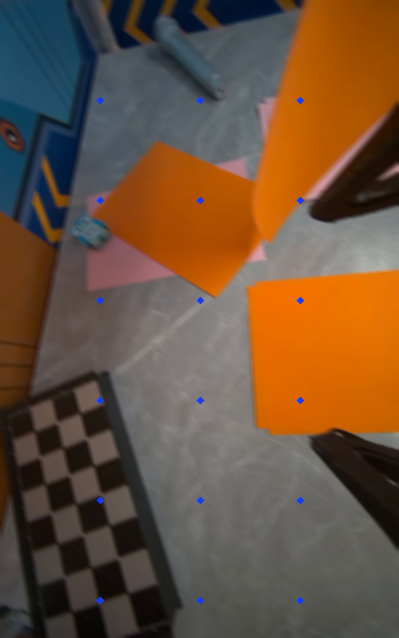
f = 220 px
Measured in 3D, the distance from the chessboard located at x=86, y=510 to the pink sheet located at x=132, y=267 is 36.0 cm.
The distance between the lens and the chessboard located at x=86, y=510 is 28.8 cm.
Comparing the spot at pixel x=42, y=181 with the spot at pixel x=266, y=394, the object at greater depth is the spot at pixel x=42, y=181.
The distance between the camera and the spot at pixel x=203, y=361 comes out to 34.2 cm.
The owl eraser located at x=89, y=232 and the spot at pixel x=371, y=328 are 46.0 cm apart.
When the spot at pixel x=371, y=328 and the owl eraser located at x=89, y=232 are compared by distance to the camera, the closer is the spot at pixel x=371, y=328.
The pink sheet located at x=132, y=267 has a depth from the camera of 40.1 cm.
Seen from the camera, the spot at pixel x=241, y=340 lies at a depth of 33.9 cm.
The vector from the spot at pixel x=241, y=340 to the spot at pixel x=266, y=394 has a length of 8.3 cm.
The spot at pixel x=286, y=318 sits 33.4 cm from the camera.
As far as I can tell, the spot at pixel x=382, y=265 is 32.7 cm from the camera.
